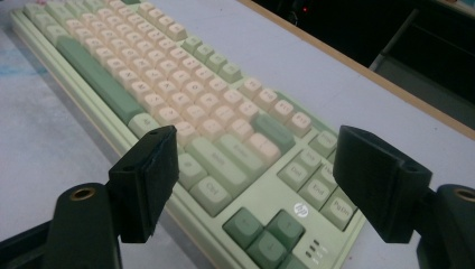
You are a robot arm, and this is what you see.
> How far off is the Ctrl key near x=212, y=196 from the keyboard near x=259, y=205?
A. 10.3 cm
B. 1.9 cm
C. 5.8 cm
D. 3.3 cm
D
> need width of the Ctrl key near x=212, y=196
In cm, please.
2.2 cm
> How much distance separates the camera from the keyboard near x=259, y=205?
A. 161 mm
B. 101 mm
A
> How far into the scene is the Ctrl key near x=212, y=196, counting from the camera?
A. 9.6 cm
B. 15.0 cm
B
